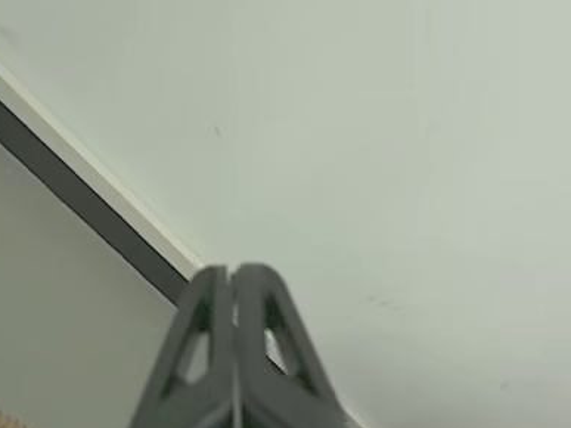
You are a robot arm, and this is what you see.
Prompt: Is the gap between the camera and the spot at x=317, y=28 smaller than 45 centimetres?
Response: No

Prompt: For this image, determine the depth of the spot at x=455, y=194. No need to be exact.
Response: 75 centimetres

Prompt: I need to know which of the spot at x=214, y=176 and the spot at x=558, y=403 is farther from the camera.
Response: The spot at x=558, y=403

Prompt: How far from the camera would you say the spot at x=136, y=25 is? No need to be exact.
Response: 66 centimetres

